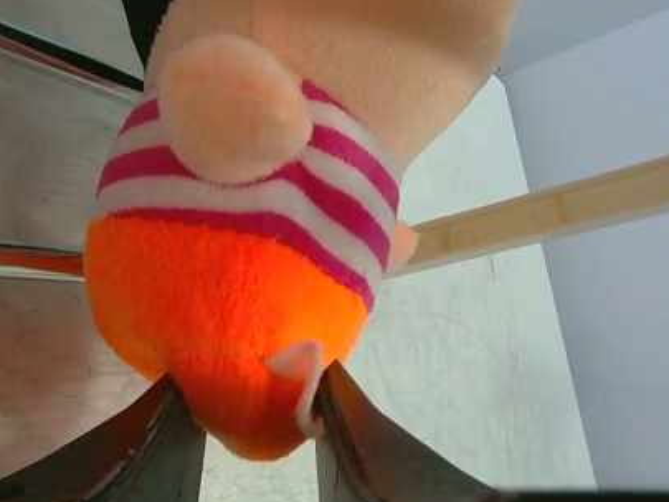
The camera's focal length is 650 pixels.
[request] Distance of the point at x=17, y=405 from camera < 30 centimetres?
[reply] yes
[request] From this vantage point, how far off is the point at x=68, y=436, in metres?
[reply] about 0.175 metres
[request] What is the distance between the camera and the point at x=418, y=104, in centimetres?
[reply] about 13.2 centimetres
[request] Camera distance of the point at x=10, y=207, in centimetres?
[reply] about 17.8 centimetres
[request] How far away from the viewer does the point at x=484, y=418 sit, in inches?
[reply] about 18.8 inches
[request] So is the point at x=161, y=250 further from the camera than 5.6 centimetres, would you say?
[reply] yes
